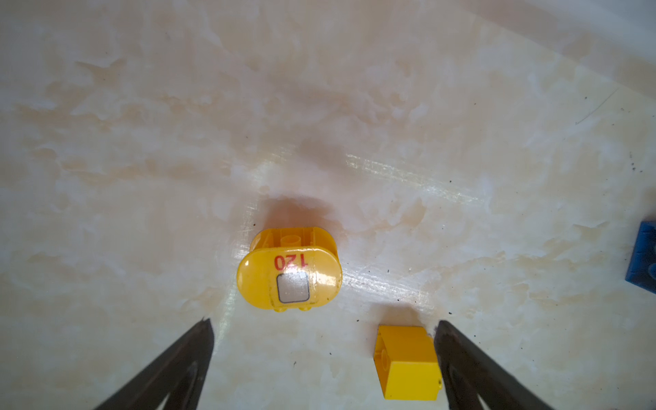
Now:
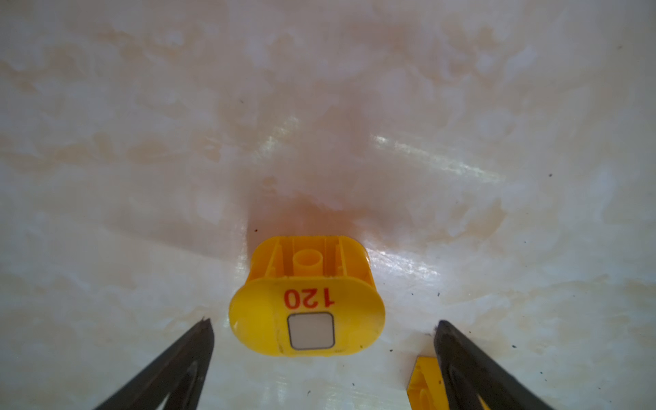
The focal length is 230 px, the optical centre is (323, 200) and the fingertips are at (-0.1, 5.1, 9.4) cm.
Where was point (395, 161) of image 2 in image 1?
[348, 174]
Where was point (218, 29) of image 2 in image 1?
[233, 94]
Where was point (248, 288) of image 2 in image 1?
[250, 255]
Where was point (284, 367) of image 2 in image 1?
[274, 339]
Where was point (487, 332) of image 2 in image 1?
[428, 301]
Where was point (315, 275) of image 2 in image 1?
[295, 246]
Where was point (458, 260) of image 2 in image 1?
[398, 243]
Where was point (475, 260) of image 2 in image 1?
[411, 243]
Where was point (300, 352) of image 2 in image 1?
[285, 305]
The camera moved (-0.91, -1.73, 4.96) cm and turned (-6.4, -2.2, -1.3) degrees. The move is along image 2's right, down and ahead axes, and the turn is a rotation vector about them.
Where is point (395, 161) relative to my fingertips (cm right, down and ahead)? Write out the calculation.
Match in image 1: (348, 174)
Lens distortion: small
Without the rotation = (348, 174) rotated by (6.4, 2.2, 1.3) degrees = (358, 148)
Parallax in x = 358 - 395 = -37 px
Pixels from centre = 358 - 323 = 35 px
Depth = (focal length * move right - pixels from centre * move ahead) / parallax = (230 * (-0.91) - 35 * 4.96) / (-37) = (-209.3 - 173.6) / (-37) = -382.9 / (-37) = 10.3 cm
Right of the camera ~ 3.3 cm
Down from the camera ~ -1.6 cm
From the fingertips = (right, down, depth) - fingertips = (3.3, -1.6, 10.3) - (-0.1, 5.1, 9.4) = (3.4, -6.7, 0.9) cm
Would the fingertips close on that exact spot? no
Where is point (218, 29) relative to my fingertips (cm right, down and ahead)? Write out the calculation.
Match in image 1: (233, 94)
Lens distortion: small
Without the rotation = (233, 94) rotated by (6.4, 2.2, 1.3) degrees = (241, 61)
Parallax in y = 61 - 29 = 32 px
Pixels from centre = 61 - 200 = -139 px
Depth = (focal length * move down - pixels from centre * move ahead) / parallax = (230 * (-1.73) - (-139) * 4.96) / 32 = (-397.9 - (-689.44)) / 32 = 291.54 / 32 = 9.1 cm
Right of the camera ~ -4.2 cm
Down from the camera ~ -6.3 cm
From the fingertips = (right, down, depth) - fingertips = (-4.2, -6.3, 9.1) - (-0.1, 5.1, 9.4) = (-4.1, -11.4, -0.3) cm
Would the fingertips close on that exact spot? no
